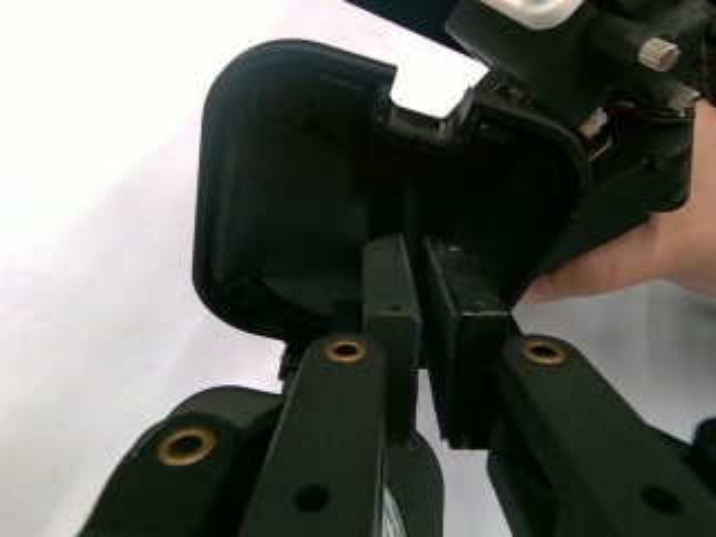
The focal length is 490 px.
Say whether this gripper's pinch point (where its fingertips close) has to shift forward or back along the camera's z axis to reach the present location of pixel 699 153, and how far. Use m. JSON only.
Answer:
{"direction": "forward", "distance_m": 0.039}

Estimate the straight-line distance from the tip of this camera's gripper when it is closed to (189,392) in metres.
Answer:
0.13

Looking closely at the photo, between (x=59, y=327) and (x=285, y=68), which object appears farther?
(x=59, y=327)

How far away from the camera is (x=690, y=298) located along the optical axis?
0.30 meters

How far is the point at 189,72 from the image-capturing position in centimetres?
29.2

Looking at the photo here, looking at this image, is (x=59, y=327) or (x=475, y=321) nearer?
(x=475, y=321)

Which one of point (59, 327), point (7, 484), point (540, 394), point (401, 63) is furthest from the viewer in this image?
point (401, 63)

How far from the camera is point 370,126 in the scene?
0.08 m

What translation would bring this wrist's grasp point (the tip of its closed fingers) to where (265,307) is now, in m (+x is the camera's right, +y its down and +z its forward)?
(-0.034, 0.007, 0.006)

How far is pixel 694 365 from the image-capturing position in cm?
27.1

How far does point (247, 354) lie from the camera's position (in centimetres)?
21.5

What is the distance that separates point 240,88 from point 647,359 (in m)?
0.27

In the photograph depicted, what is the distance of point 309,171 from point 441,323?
0.04 meters

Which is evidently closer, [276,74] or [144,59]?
[276,74]

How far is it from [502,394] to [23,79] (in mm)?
301

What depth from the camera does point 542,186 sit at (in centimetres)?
8.9

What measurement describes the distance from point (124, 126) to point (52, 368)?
0.441 feet

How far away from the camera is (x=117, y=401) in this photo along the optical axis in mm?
193

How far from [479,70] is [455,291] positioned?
0.33 meters

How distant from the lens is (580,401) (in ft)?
0.20

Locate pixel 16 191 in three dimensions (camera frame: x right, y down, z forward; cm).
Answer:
(-15.9, -3.6, 22.8)

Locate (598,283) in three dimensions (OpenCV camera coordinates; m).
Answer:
(0.080, 0.005, 0.160)

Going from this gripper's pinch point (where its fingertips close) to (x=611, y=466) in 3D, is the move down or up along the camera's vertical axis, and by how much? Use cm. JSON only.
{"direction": "down", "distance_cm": 2.0}

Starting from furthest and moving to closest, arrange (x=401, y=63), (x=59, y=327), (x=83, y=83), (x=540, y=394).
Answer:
1. (x=401, y=63)
2. (x=83, y=83)
3. (x=59, y=327)
4. (x=540, y=394)

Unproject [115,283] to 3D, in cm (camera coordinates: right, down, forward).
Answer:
(-10.8, 0.6, 21.7)

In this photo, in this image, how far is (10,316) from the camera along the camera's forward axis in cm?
19.9

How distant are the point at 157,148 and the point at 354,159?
0.20 metres
